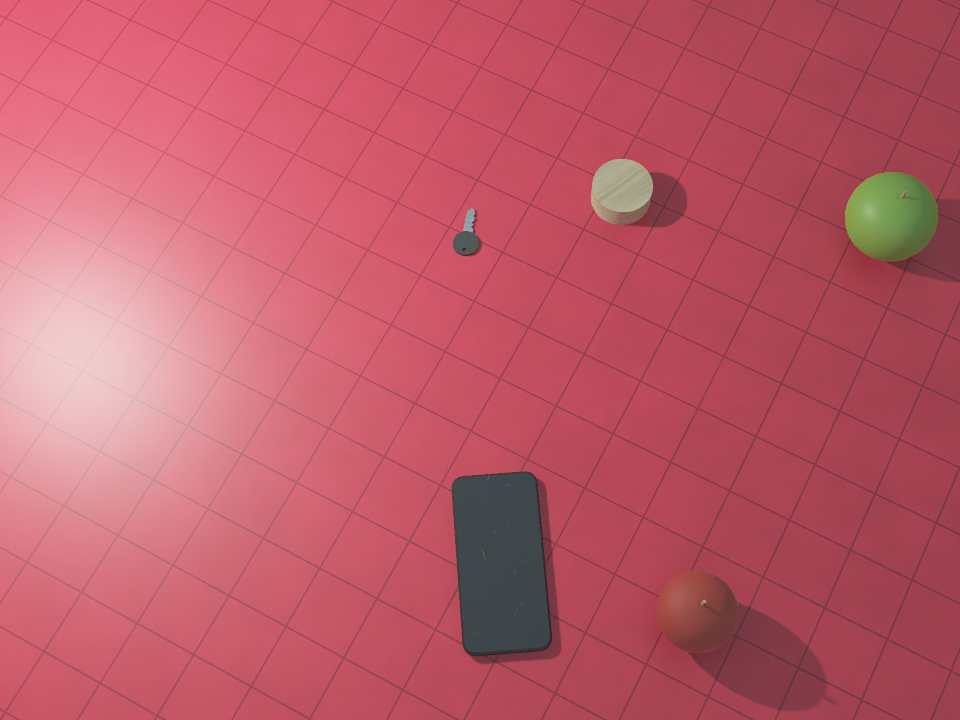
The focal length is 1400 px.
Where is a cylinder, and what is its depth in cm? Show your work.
Location: (621, 191)
Edges: (622, 159), (622, 224)
Apparent size = 224 - 159 = 65 px
Real size ≈ 5.8 cm
Distance = focal length · real size / apparent size = 1400 · 5.8 / 65 = 124.9 cm
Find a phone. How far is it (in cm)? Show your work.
Location: (500, 564)
Edges: (494, 474), (508, 653)
Apparent size = √((508 - 494)² + (653 - 474)²) = 180 px
Real size ≈ 14.5 cm
Distance = focal length · real size / apparent size = 1400 · 14.5 / 180 = 112.8 cm
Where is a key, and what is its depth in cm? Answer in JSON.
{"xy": [466, 237], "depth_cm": 123.7}
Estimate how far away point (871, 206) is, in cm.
117.6
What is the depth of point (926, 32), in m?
1.314
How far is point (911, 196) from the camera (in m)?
1.171
